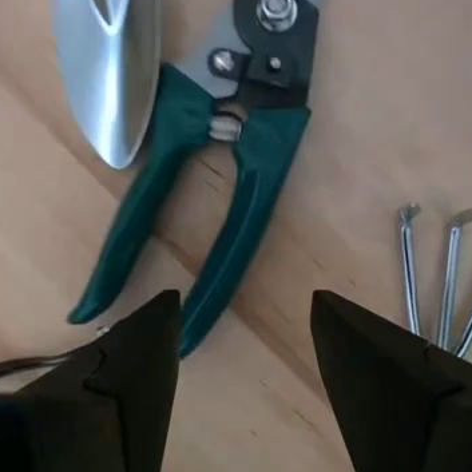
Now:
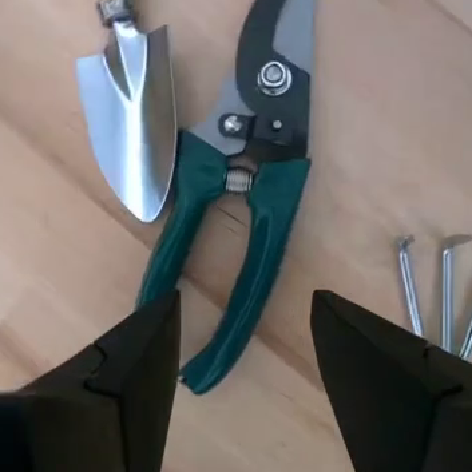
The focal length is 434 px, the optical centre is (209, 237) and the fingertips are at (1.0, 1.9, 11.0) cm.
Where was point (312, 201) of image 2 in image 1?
[307, 157]
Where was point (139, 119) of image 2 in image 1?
[117, 48]
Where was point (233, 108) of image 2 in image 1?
[226, 43]
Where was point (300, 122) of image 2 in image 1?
[302, 64]
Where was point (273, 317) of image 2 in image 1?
[250, 287]
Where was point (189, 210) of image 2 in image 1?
[165, 159]
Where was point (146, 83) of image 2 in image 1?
[128, 6]
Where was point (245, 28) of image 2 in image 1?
out of view
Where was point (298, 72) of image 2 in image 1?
[305, 5]
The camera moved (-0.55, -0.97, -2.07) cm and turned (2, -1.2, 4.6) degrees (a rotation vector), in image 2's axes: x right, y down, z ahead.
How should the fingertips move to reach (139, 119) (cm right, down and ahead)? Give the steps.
Same point in image 1: (117, 48)
Lens distortion: small
Without the rotation = (117, 48) rotated by (-2, 1.2, -4.6) degrees = (114, 74)
Shift in y = 74 - 119 = -45 px
Pixels from centre = 74 - 237 = -163 px
Depth = (focal length × move down - pixels from centre × move ahead) / shift = (434 × (-0.97) - (-163) × (-2.07)) / (-45) = (-420.98 - 337.41) / (-45) = -758.39 / (-45) = 16.9 cm
Right of the camera = (x - centre x) × depth / focal length = (139 - 209) × 16.9 / 434 = -2.7 cm
Down from the camera = (y - centre y) × depth / focal length = (119 - 237) × 16.9 / 434 = -4.6 cm
Offset = (right, down, depth) - fingertips = (-2.7, -4.6, 16.9) - (1.0, 1.9, 11.0) = (-3.7, -6.5, 5.9) cm
Would the fingertips close on that exact spot? no
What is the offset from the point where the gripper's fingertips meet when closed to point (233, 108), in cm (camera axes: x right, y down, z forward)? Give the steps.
Same point in image 1: (226, 43)
Lens distortion: small
Without the rotation = (226, 43) rotated by (-2, 1.2, -4.6) degrees = (220, 60)
Shift in y = 60 - 108 = -48 px
Pixels from centre = 60 - 237 = -177 px
Depth = (focal length × move down - pixels from centre × move ahead) / shift = (434 × (-0.97) - (-177) × (-2.07)) / (-48) = (-420.98 - 366.39) / (-48) = -787.37 / (-48) = 16.4 cm
Right of the camera = (x - centre x) × depth / focal length = (233 - 209) × 16.4 / 434 = 0.9 cm
Down from the camera = (y - centre y) × depth / focal length = (108 - 237) × 16.4 / 434 = -4.9 cm
Offset = (right, down, depth) - fingertips = (0.9, -4.9, 16.4) - (1.0, 1.9, 11.0) = (-0.1, -6.8, 5.4) cm
Would the fingertips close on that exact spot? no
